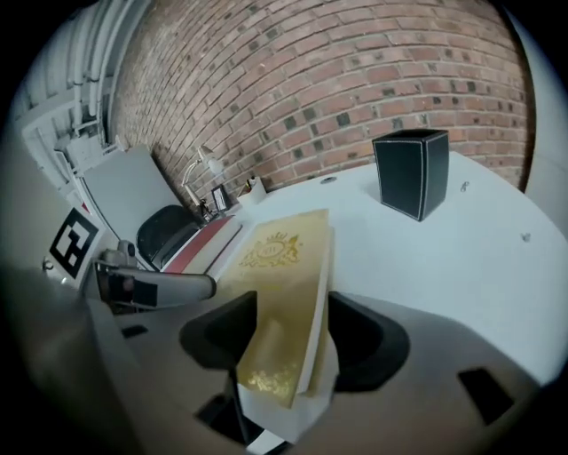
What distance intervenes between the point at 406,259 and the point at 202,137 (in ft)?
2.807

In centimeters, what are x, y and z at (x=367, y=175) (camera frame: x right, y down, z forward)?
(22.6, -14.5, 33.5)

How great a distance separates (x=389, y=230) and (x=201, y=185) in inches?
37.32

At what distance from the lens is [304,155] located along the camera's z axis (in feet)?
1.557

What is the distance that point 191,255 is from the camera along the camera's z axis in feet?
0.956

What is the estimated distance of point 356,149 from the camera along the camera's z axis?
40.2 centimetres

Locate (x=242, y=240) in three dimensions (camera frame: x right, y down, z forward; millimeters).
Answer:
(-123, 37, 352)

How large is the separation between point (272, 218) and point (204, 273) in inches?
9.07

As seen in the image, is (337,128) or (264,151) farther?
(264,151)

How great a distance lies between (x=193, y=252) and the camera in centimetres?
29.9

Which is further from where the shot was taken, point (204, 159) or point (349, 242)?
point (204, 159)

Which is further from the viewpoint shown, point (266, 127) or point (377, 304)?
point (266, 127)

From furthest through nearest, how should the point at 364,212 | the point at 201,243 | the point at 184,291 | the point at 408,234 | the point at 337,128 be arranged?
1. the point at 337,128
2. the point at 201,243
3. the point at 364,212
4. the point at 408,234
5. the point at 184,291

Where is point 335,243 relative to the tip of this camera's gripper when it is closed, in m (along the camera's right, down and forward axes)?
(0.081, -0.027, 0.097)

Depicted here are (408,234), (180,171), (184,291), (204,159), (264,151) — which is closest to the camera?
(184,291)

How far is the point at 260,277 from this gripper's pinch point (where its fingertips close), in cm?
3.4

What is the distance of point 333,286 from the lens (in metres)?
0.149

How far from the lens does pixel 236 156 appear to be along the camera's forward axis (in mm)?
561

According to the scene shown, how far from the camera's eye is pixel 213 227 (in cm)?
39.8

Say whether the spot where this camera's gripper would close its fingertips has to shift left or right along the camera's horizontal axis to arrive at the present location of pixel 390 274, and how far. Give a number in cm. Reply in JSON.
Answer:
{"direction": "right", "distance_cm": 12.3}

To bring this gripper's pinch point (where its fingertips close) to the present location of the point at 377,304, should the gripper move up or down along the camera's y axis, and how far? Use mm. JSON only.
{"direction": "down", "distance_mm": 26}

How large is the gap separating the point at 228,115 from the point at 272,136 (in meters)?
0.226

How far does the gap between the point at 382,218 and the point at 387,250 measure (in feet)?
0.223

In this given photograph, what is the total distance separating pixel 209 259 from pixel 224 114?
57.9 centimetres

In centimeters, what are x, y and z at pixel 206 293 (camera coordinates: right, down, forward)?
(-8.0, 6.6, 11.2)

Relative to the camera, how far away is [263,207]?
19.42 inches

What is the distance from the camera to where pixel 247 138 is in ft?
1.611
